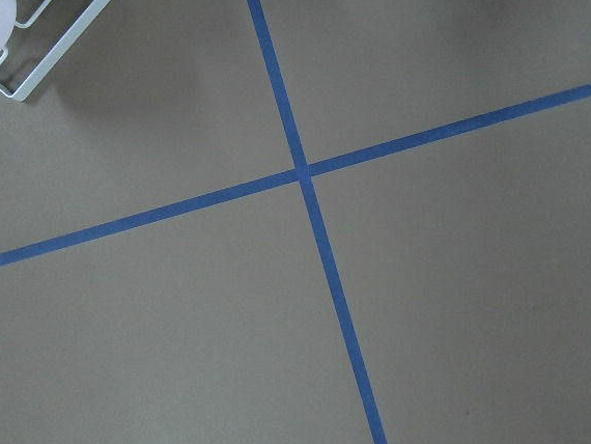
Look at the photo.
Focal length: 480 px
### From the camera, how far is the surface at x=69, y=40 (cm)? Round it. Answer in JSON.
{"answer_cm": 38}

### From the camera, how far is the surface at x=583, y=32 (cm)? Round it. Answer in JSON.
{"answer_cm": 36}

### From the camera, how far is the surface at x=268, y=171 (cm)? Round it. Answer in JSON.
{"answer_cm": 38}

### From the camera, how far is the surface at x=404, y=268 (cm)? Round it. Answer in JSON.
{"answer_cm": 38}

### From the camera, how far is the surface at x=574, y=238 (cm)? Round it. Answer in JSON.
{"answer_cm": 37}

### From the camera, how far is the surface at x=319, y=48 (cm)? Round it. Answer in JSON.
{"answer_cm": 38}

